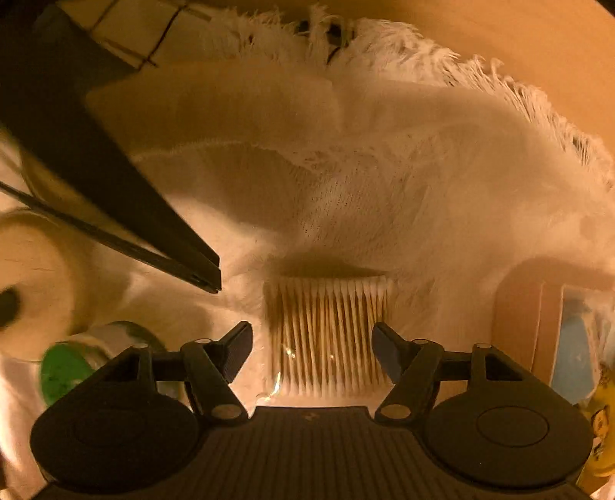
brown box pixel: 538,330
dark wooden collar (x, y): can't see any dark wooden collar
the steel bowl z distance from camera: no steel bowl visible
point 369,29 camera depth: 9 cm
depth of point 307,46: 10 cm
